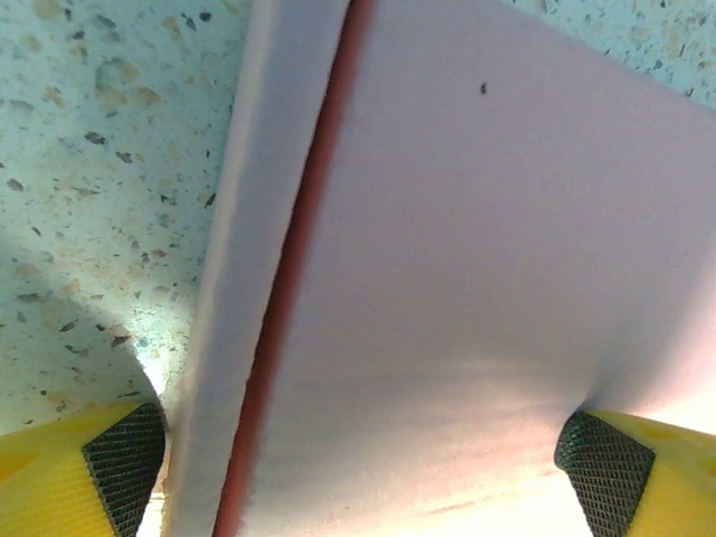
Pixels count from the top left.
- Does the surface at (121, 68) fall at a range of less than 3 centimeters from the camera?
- No
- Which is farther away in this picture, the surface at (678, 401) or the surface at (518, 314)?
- The surface at (678, 401) sits farther back.
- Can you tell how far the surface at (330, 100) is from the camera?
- That's 8 centimeters.
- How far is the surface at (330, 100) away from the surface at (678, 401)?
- Approximately 17 centimeters.
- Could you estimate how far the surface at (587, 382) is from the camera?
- 14 centimeters or so.
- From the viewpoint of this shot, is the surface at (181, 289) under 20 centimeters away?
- Yes
